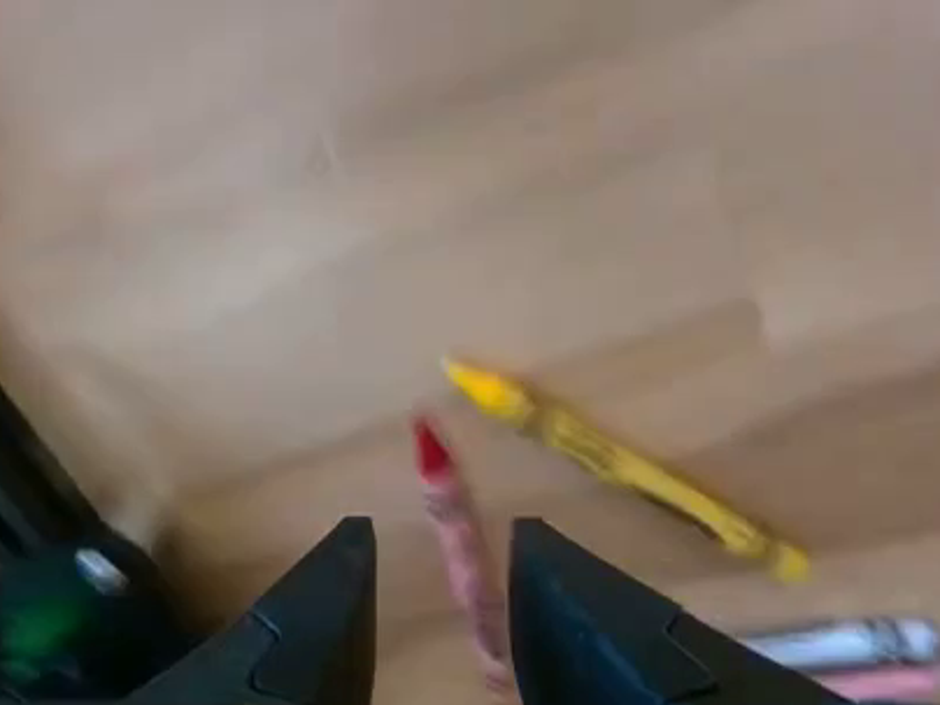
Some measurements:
> Facing the camera, which way do I nudge the yellow crayon near (620, 466) so it gets nearer the pink crayon near (450, 508), my right or left?
Right.
> If the photo were rotated 180 degrees, which side would the yellow crayon near (620, 466) end up on, right or left?
Left.
